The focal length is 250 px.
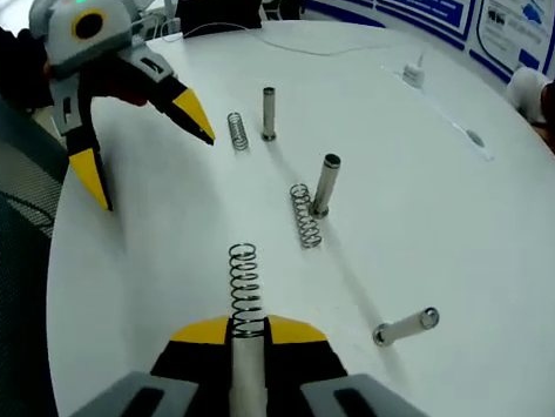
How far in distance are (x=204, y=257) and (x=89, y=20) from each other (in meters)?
0.202

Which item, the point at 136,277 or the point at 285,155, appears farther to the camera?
the point at 285,155

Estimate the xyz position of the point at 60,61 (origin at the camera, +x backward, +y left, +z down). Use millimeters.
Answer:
(-107, 162, -113)

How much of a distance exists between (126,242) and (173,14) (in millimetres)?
1346

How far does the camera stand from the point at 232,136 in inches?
9.64

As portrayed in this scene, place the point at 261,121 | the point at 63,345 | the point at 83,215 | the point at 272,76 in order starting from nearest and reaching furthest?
1. the point at 63,345
2. the point at 83,215
3. the point at 261,121
4. the point at 272,76

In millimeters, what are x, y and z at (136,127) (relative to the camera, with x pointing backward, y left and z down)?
(-265, 177, -103)

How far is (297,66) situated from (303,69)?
1.8cm

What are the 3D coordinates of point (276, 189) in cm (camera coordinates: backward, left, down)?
(-21.5, 0.1, -1.6)

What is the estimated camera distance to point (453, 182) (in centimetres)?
23.8

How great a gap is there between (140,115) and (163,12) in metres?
1.859

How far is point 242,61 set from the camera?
39.2 centimetres

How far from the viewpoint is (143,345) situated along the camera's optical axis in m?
0.130

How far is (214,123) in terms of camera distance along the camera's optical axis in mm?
269

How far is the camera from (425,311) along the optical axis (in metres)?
0.101

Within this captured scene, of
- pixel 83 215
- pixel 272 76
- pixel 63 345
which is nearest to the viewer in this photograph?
pixel 63 345

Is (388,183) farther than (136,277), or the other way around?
(388,183)

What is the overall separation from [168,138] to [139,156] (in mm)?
41

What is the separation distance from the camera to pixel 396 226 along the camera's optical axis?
0.199 meters

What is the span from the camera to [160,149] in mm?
240

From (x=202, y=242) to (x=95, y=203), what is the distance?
0.123m

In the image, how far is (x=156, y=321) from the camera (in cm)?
14.1

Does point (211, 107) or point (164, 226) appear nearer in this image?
point (164, 226)
